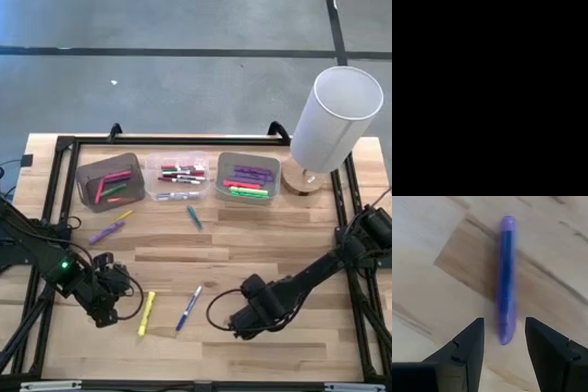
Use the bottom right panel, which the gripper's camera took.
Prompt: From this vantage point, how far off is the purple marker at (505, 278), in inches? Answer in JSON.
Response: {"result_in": 4.7}

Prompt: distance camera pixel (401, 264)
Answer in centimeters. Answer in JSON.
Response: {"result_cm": 11.3}

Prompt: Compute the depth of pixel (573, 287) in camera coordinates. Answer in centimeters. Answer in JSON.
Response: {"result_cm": 13.2}

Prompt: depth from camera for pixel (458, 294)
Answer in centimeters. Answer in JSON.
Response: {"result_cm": 12.4}

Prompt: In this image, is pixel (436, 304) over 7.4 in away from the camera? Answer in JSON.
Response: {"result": false}

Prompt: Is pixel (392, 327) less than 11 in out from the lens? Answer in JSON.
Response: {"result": true}

